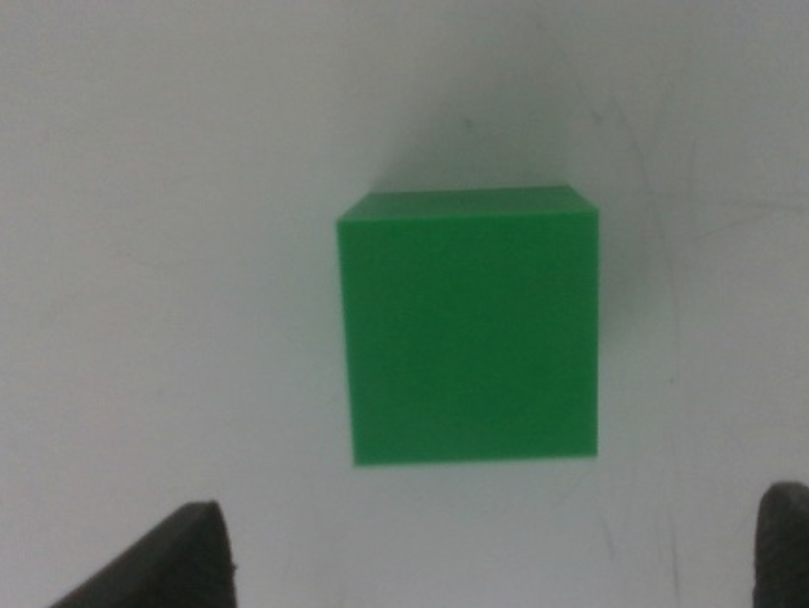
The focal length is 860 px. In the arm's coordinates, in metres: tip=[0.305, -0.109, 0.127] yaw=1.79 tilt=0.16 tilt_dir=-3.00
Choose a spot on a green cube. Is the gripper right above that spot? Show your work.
Green cube: at (470, 263)
Going straight down, the gripper lands at: (496, 440)
Gap right in the image ≈ -0.004 m
Gap up in the image ≈ 0.035 m
Image right, in the arm's axes = (cos(yaw), sin(yaw)) = (cos(1.79), sin(1.79)) = (-0.217, 0.976)
Image up, in the arm's axes = (-sin(yaw), cos(yaw)) = (-0.976, -0.217)
Move = gap right × image right + gap up × image up = -0.004 × (-0.217, 0.976) + 0.035 × (-0.976, -0.217) = (-0.033, -0.011) m
New position = tip + move = (0.305, -0.109) + (-0.033, -0.011) = (0.272, -0.120) m
Length of the move = √((-0.033)² + (-0.011)²) = 0.035 m
Lined up (within 0.02 m)? 0.035 ≥ 0.02, so no
